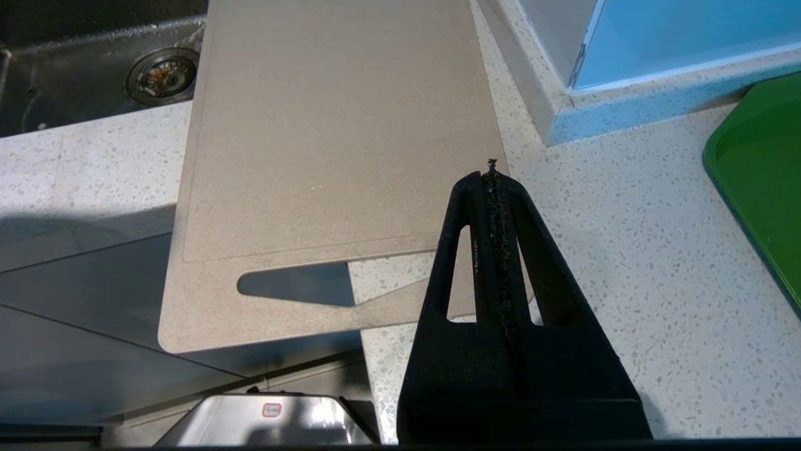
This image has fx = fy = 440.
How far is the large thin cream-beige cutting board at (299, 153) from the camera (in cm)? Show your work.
True size ≈ 25.0 cm
Endpoints: (184, 163), (500, 137)
Size in the image = √((500 - 184)² + (163 - 137)²) = 317 px
Distance = focal length × true size / size in the image = 440 × 25.0 / 317 = 34.7 cm
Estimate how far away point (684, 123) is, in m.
0.352
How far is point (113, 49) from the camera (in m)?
0.689
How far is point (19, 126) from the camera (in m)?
0.618
